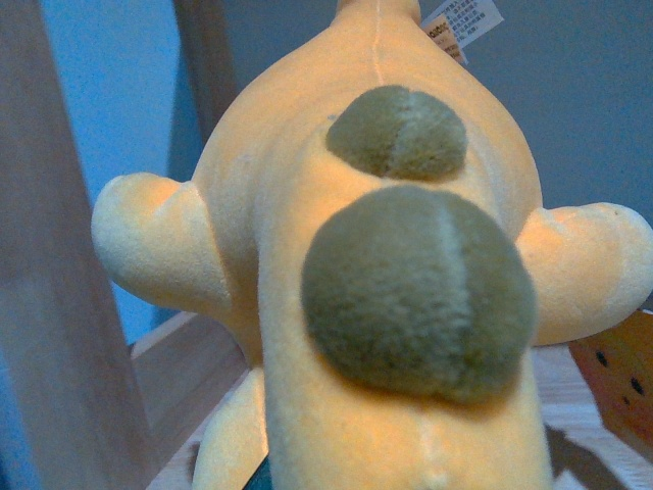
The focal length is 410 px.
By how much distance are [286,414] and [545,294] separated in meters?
0.085

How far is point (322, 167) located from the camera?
63mm

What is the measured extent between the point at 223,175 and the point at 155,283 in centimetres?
3.6

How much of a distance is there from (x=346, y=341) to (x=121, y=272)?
0.085 meters

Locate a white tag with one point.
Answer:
[462, 22]

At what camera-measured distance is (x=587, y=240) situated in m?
0.112

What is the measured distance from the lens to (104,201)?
0.373 ft

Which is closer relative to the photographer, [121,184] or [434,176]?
[434,176]

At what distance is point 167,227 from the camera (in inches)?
4.32

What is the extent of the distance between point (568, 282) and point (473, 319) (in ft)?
0.256

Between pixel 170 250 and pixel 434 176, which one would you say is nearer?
pixel 434 176

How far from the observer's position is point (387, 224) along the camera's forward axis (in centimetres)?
5.1

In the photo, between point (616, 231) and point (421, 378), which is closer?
point (421, 378)

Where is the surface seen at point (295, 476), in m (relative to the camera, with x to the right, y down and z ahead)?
(-0.004, 0.029, 0.051)

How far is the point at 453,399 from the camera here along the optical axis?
5.0 cm

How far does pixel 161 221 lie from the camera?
0.362ft

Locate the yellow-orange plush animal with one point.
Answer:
(274, 203)

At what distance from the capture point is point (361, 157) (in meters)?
0.061

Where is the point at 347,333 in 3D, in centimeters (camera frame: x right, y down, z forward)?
(0.3, 1.0, 5.0)
